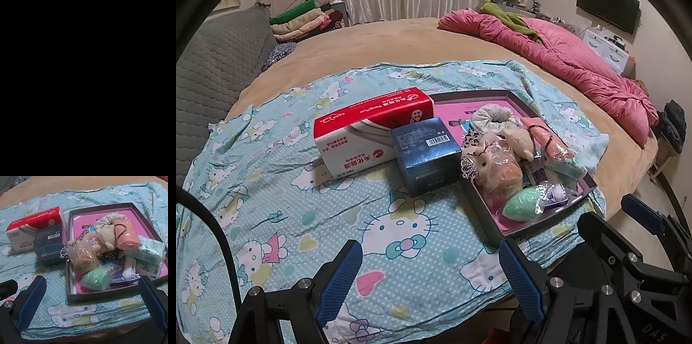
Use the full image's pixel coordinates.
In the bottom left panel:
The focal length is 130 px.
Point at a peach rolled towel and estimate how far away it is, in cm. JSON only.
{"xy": [126, 234], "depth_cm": 23.0}
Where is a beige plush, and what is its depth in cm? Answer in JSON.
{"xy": [106, 237], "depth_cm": 26.2}
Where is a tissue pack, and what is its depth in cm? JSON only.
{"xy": [146, 250], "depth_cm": 22.4}
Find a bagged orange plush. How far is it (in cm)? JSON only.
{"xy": [83, 258], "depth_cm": 24.0}
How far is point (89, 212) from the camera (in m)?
0.439
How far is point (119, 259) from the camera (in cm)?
27.0
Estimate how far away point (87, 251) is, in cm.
24.6
